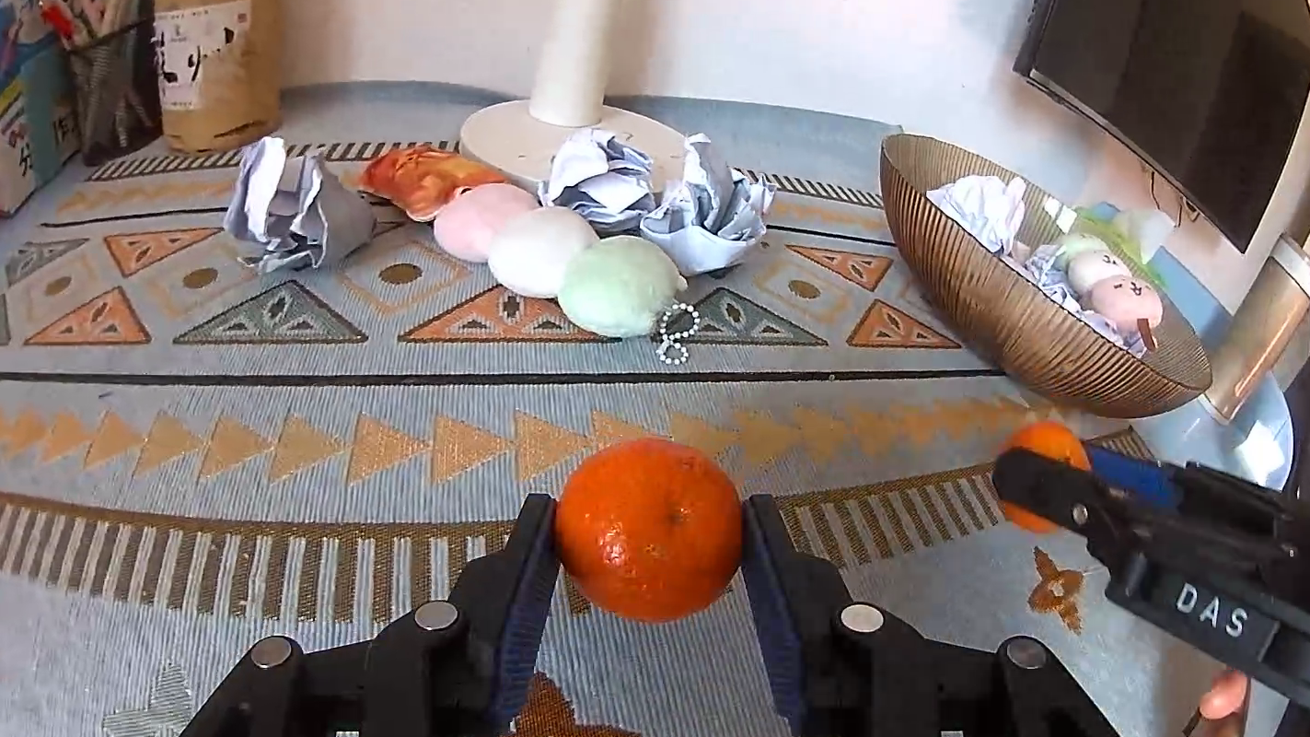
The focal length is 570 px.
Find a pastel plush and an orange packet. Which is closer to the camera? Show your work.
Pastel plush: at (620, 287), depth ≈ 20.8 cm
Orange packet: at (417, 177), depth ≈ 24.1 cm
Compare the depths: 20.8 < 24.1
Answer: pastel plush
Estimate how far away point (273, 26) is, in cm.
26.4
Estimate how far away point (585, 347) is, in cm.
21.8
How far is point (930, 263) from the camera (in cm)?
25.6
